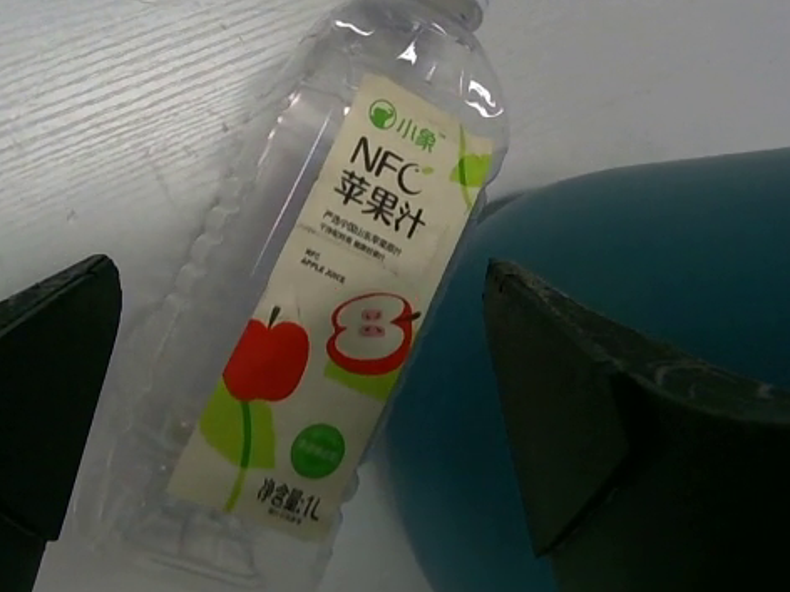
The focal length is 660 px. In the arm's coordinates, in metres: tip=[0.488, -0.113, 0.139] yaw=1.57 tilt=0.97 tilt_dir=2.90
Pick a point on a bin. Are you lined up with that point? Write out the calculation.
Bin: at (703, 280)
Where the gripper would land if it went straight down: (251, 262)
Error right in the image: about 0.077 m
Error up in the image: about -0.001 m
Image right, in the arm's axes = (cos(yaw), sin(yaw)) = (cos(1.57), sin(1.57)) = (0.001, 1.000)
Image up, in the arm's axes = (-sin(yaw), cos(yaw)) = (-1.000, 0.001)
Move = error right * image right + error up * image up = 0.077 * (0.001, 1.000) + (-0.001) * (-1.000, 0.001) = (0.001, 0.077) m
Goal = tip + move = (0.488, -0.113) + (0.001, 0.077) = (0.489, -0.036) m
Distance to move = sqrt(0.001^2 + 0.077^2) = 0.077 m
Lined up (within 0.02 m)? 0.077 >= 0.02, so no
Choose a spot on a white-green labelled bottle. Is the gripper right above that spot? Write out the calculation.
White-green labelled bottle: at (362, 295)
Where the gripper would land if it went straight down: (251, 262)
Error right in the image: about 0.031 m
Error up in the image: about -0.010 m
Image right, in the arm's axes = (cos(yaw), sin(yaw)) = (cos(1.57), sin(1.57)) = (0.001, 1.000)
Image up, in the arm's axes = (-sin(yaw), cos(yaw)) = (-1.000, 0.001)
Move = error right * image right + error up * image up = 0.031 * (0.001, 1.000) + (-0.010) * (-1.000, 0.001) = (0.010, 0.031) m
Goal = tip + move = (0.488, -0.113) + (0.010, 0.031) = (0.498, -0.082) m
Distance to move = sqrt(0.010^2 + 0.031^2) = 0.033 m
Lined up (within 0.02 m)? 0.033 >= 0.02, so no
